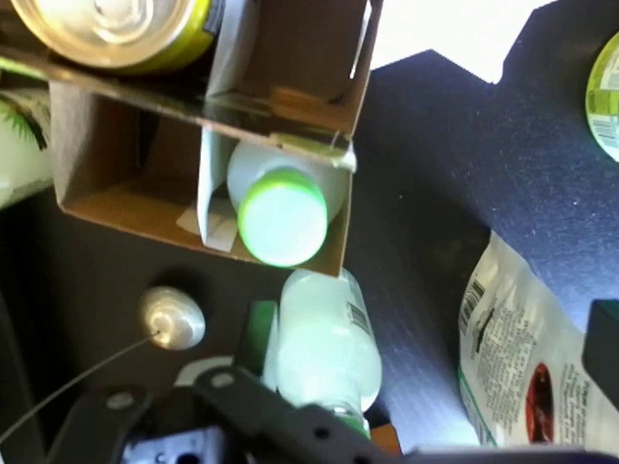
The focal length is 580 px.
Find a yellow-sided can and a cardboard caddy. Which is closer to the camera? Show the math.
Yellow-sided can: pixel (107, 16), depth ~ 16.7 cm
Cardboard caddy: pixel (84, 153), depth ~ 23.2 cm
Comparison: 16.7 < 23.2
Answer: yellow-sided can
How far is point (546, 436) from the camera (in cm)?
22.9
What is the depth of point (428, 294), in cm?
35.8
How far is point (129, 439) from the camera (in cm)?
9.7
